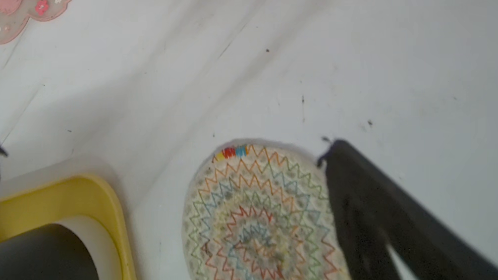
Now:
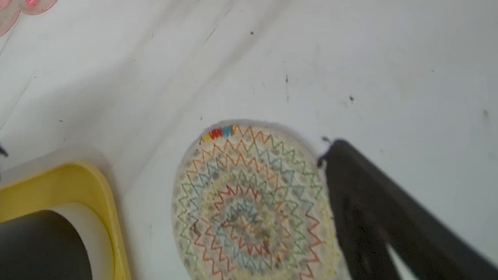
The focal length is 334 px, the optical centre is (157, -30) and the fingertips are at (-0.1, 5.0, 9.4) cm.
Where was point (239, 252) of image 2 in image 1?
[252, 275]
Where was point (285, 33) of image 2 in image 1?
[302, 52]
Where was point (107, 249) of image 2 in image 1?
[116, 265]
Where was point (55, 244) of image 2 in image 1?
[63, 259]
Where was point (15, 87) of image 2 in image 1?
[23, 94]
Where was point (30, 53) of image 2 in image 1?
[39, 60]
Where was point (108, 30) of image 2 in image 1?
[119, 40]
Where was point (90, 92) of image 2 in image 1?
[100, 102]
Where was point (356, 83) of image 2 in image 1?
[375, 107]
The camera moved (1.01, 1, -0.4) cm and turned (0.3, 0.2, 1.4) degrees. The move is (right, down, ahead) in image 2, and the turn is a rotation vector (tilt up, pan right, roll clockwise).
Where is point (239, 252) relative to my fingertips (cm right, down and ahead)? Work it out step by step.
In image 1: (252, 275)
Lens distortion: small
Corrected for the turn = (252, 275) rotated by (-0.3, -0.2, -1.4) degrees = (259, 275)
Parallax in y = 275 - 252 = 23 px
Pixels from centre = 275 - (-30) = 305 px
Depth = (focal length × move down - pixels from centre × move ahead) / parallax = (334 × 1 - 305 × (-0.4)) / 23 = (334 - (-122)) / 23 = 456 / 23 = 19.8 cm
Right of the camera ≈ 4.9 cm
Down from the camera ≈ 15.7 cm
From the fingertips = (right, down, depth) - fingertips = (4.9, 15.7, 19.8) - (-0.1, 5.0, 9.4) = (5.0, 10.7, 10.4) cm
Between the fingers? no
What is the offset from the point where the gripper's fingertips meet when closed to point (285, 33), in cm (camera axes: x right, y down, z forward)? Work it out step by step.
In image 1: (302, 52)
Lens distortion: small
Corrected for the turn = (302, 52) rotated by (-0.3, -0.2, -1.4) degrees = (303, 50)
Parallax in x = 303 - 285 = 18 px
Pixels from centre = 303 - 157 = 146 px
Depth = (focal length × move right - pixels from centre × move ahead) / parallax = (334 × 1.01 - 146 × (-0.4)) / 18 = (337.34 - (-58.4)) / 18 = 395.74 / 18 = 22.0 cm
Right of the camera ≈ 8.4 cm
Down from the camera ≈ 3.9 cm
From the fingertips = (right, down, depth) - fingertips = (8.4, 3.9, 22.0) - (-0.1, 5.0, 9.4) = (8.5, -1.1, 12.6) cm
Between the fingers? no
